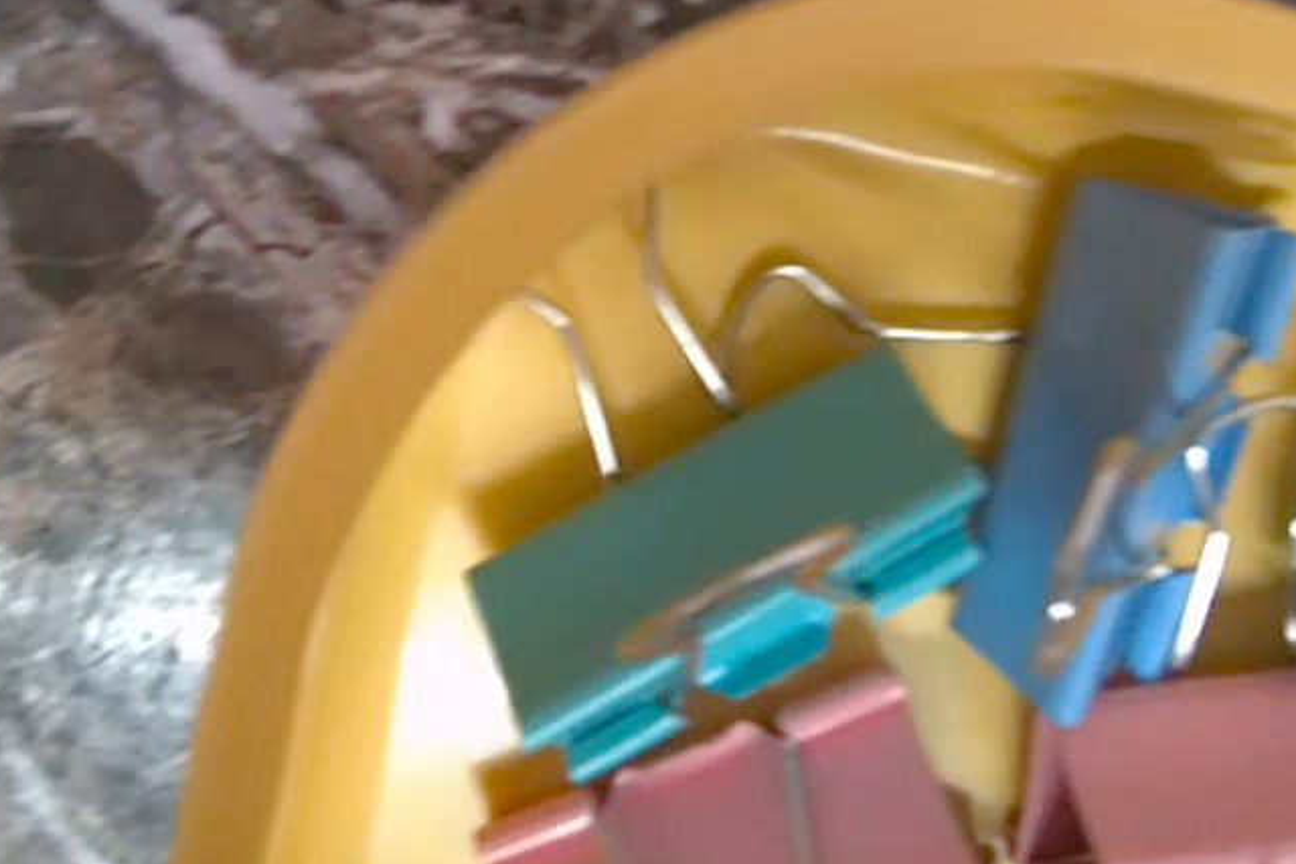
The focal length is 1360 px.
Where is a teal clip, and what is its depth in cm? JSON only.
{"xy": [687, 585], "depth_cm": 13.3}
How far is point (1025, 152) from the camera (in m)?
0.140
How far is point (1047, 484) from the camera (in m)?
0.138
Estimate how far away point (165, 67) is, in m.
0.136
